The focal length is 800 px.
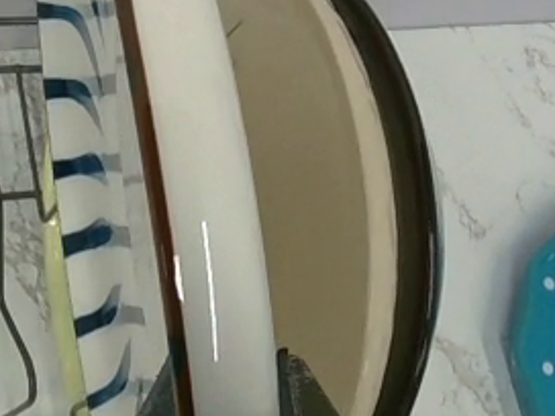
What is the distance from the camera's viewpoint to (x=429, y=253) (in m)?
0.197

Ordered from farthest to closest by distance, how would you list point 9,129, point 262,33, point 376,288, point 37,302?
1. point 9,129
2. point 37,302
3. point 262,33
4. point 376,288

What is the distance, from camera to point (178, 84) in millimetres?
97

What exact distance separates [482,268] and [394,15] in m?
0.153

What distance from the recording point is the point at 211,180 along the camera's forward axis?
9.6cm

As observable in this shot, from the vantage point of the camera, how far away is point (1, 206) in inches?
14.22

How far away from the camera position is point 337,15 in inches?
8.04

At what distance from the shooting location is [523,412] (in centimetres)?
42.4

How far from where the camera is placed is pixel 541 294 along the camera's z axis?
0.444 m

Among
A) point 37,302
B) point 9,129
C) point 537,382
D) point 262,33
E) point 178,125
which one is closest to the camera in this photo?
point 178,125

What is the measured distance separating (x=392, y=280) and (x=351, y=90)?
46mm

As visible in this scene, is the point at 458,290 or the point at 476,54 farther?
the point at 476,54

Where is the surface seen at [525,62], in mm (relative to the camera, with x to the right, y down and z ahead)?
(156, -91, 514)

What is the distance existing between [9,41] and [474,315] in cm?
27.9

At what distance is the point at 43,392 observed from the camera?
343 millimetres

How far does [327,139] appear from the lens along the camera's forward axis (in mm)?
196

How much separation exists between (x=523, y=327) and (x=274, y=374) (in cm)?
36.1

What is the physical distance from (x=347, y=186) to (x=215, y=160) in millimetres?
98

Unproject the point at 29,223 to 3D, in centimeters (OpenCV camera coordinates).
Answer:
(-11.5, 0.7, 36.6)

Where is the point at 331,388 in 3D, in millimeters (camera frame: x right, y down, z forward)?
(13, 43, 190)

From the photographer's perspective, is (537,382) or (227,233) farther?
(537,382)

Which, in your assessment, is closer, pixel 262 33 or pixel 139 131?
pixel 139 131

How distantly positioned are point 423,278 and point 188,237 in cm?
11.2
